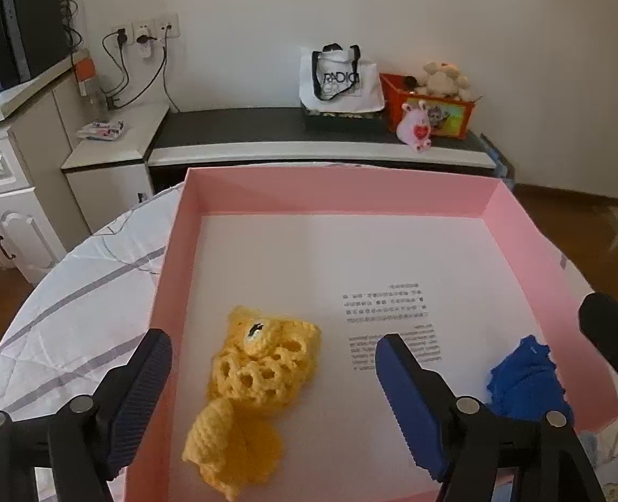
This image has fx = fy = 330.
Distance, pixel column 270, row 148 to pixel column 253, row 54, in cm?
Roughly 40.3 cm.
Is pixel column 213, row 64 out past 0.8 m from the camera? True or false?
true
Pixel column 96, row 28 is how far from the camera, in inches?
Depth: 37.0 in.
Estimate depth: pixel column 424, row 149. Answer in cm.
Roughly 124.9 cm.
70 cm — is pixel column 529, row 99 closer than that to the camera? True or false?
false
